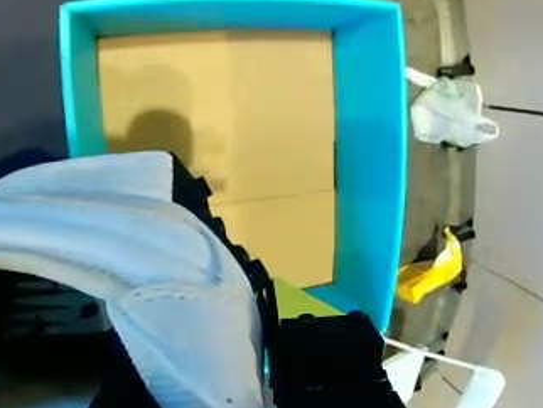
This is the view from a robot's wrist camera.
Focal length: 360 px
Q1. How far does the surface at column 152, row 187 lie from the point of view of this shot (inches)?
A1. Somewhere near 4.6 inches.

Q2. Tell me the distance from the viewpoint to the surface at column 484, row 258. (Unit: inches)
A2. I'd estimate 62.5 inches.

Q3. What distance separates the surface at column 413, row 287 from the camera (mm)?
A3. 1528 millimetres or so.

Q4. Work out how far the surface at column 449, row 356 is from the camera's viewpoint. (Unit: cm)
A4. The depth is 196.2 centimetres.

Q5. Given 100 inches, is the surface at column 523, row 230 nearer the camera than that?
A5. Yes

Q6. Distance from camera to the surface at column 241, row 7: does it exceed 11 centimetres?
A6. Yes

